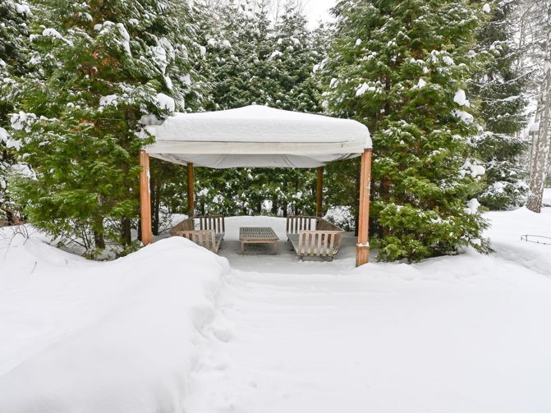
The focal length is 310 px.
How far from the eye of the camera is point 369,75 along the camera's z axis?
6.65 m

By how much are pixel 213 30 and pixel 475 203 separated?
34.6 feet

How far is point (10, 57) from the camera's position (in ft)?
26.2

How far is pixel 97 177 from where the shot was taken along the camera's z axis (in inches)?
219

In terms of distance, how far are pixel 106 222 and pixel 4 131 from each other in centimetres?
389

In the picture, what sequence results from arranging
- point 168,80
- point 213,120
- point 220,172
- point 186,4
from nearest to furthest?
1. point 213,120
2. point 168,80
3. point 186,4
4. point 220,172

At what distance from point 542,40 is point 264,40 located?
11.1 metres

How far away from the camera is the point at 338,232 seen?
655 centimetres

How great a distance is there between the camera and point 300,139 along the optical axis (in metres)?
5.36

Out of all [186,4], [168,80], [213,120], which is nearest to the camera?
[213,120]

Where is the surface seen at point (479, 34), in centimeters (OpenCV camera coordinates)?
(774, -657, 1233)

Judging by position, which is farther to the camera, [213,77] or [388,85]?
[213,77]

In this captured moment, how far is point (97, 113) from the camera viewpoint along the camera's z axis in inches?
218

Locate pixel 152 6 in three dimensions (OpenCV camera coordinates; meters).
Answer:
(-2.59, -4.15, 6.43)

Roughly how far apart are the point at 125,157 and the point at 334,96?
474 centimetres

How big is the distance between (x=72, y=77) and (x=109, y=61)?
2.47 ft

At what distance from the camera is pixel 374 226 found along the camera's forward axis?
26.0 ft

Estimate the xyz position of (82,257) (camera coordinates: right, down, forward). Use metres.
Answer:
(-3.77, 1.00, 5.74)

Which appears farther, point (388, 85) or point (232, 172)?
point (232, 172)

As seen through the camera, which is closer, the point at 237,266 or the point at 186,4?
the point at 237,266

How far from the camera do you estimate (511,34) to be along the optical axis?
12317 millimetres

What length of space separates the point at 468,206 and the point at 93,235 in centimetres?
777

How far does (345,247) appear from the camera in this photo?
768 centimetres
